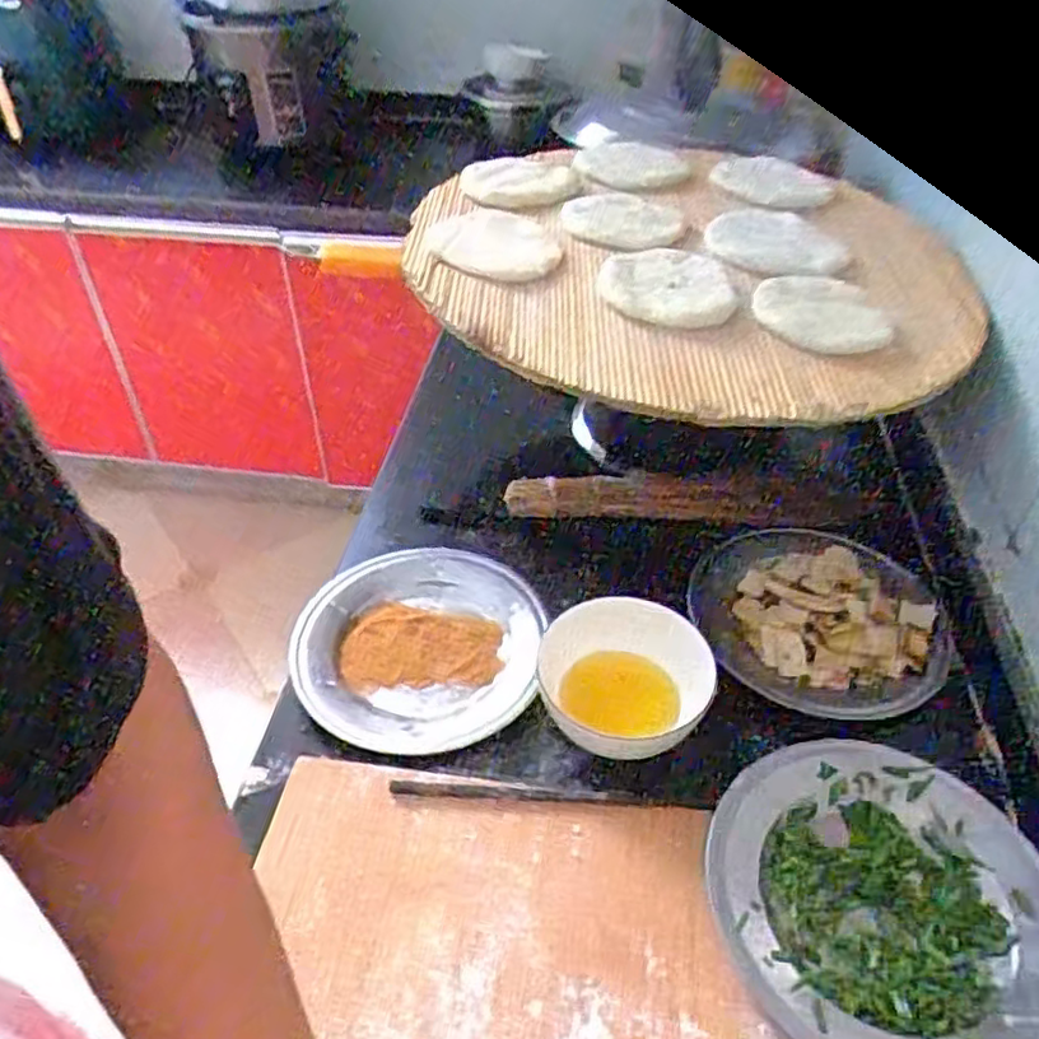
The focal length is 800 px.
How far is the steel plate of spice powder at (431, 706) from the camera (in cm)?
67.1
